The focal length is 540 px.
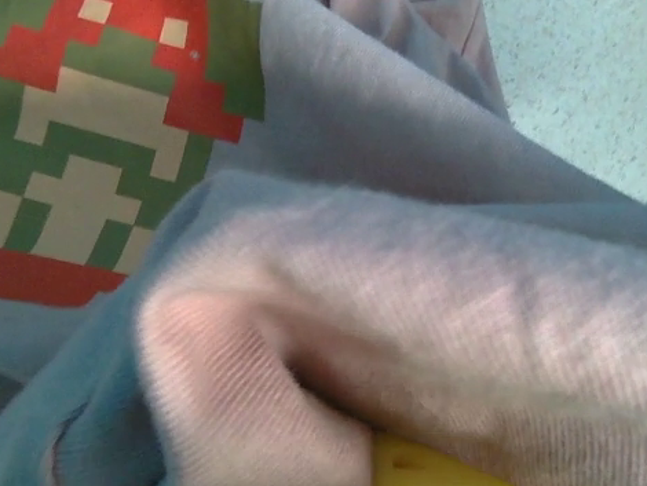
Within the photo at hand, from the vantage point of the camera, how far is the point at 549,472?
0.225 ft

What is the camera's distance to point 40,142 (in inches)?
5.71

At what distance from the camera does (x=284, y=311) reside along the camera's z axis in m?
0.063

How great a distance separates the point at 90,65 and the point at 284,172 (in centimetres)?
5.8

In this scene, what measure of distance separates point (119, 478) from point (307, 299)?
0.108ft

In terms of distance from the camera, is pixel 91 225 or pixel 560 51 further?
pixel 560 51

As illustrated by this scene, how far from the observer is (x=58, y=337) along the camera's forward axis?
136mm

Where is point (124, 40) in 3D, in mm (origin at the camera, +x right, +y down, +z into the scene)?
(-54, -55, 152)

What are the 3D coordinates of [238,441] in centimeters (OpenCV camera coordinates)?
(-0.9, 2.2, 5.9)

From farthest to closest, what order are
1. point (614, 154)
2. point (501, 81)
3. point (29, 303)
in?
point (614, 154)
point (501, 81)
point (29, 303)

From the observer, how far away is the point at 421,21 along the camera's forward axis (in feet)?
0.870

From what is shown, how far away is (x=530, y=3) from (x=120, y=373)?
1.381 ft

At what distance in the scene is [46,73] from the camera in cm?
14.5

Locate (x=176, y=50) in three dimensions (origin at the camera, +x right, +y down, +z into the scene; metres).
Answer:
(-0.041, -0.054, 0.155)

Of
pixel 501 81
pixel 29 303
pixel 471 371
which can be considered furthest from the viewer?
pixel 501 81

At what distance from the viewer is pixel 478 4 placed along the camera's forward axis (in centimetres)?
29.2

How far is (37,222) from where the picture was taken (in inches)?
5.69

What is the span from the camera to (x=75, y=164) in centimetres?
14.8

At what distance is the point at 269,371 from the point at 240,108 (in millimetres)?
108

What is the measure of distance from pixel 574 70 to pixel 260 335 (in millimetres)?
414

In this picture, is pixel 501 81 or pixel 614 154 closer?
pixel 501 81

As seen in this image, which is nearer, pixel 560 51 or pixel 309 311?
pixel 309 311
